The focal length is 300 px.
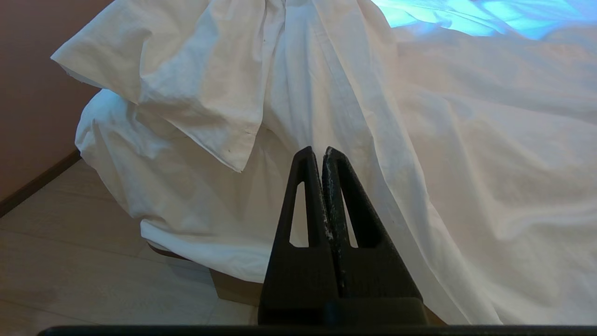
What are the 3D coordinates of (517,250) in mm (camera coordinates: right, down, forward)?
(204, 77, 278)

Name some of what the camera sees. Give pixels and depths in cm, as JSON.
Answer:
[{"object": "draped duvet", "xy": [419, 140], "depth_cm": 27.8}]

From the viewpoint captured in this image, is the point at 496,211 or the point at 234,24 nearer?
the point at 496,211

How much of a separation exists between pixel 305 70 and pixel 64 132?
4.150 ft

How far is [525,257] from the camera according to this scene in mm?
280

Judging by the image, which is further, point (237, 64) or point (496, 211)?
point (237, 64)

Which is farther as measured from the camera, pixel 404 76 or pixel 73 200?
pixel 73 200

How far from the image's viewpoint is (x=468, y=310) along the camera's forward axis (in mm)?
266

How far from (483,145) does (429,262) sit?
4.74 inches

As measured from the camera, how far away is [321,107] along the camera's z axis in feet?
0.967

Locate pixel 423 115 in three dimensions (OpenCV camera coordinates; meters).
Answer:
(0.119, -0.051, 0.288)

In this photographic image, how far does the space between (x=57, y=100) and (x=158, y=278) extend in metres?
0.823

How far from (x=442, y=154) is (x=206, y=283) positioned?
0.743m

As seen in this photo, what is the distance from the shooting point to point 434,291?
0.275 metres

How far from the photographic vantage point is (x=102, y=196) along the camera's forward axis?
3.490 feet

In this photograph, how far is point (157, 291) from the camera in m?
0.799

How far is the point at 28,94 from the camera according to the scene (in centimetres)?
102.8

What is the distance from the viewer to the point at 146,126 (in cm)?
46.1
